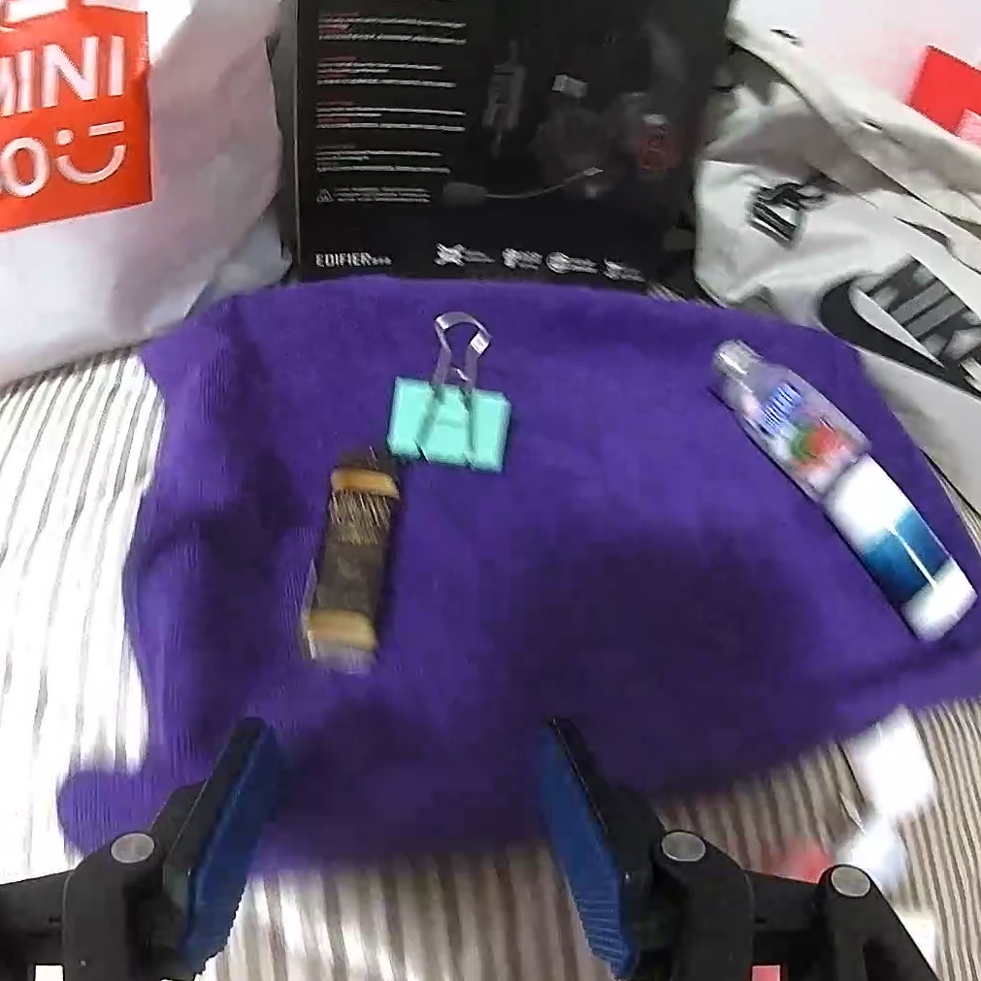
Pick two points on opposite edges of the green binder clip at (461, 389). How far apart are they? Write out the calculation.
Real size ≈ 4.1 cm
Edge pixels: (397, 379), (505, 397)
Size in pixels = √((505 − 397)² + (397 − 379)²) = 109 px
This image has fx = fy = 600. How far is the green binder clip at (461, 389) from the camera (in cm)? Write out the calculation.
Distance from the camera = focal length × real size ÷ size in pixels = 600 × 4.1 ÷ 109 = 22.6 cm
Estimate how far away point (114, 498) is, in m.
0.214
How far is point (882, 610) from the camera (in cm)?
20.1
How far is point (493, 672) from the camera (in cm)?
17.8
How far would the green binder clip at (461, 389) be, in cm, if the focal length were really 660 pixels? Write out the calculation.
Distance from the camera = focal length × real size ÷ size in pixels = 660 × 4.1 ÷ 109 = 24.8 cm
